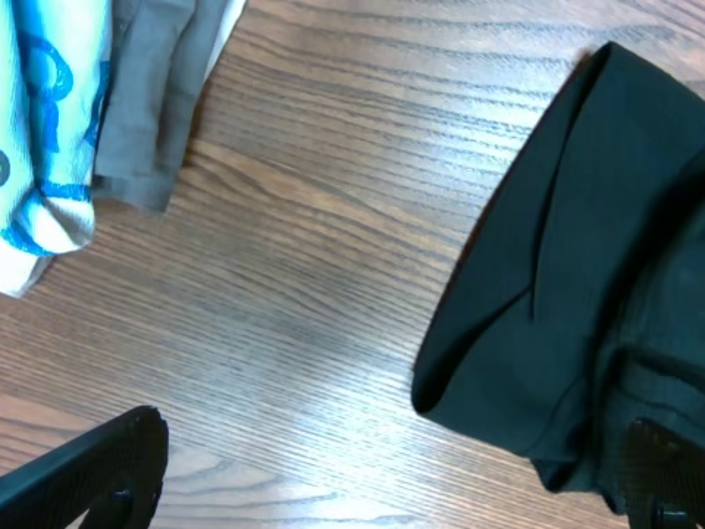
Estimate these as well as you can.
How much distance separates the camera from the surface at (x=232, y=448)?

The camera is 269 mm from the surface at (x=232, y=448).

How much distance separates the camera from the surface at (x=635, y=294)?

The camera is 222 mm from the surface at (x=635, y=294).

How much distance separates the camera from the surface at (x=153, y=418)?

The camera is 95 mm from the surface at (x=153, y=418).

